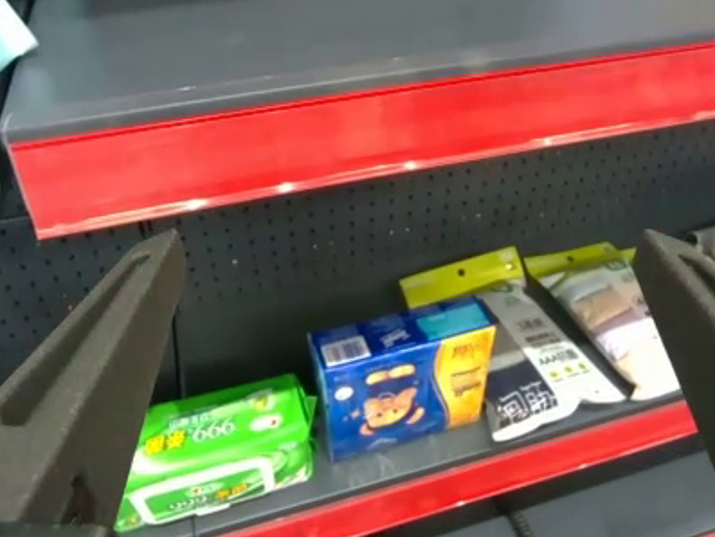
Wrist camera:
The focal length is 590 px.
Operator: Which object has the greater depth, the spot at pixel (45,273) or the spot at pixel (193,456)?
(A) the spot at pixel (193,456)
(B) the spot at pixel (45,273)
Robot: (B)
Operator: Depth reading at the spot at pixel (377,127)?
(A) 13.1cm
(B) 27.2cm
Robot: (B)
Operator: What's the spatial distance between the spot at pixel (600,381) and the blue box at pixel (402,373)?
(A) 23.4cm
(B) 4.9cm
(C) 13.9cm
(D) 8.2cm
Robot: (A)
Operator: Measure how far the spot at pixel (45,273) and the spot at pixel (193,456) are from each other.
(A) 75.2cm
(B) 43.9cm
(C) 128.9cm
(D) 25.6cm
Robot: (D)
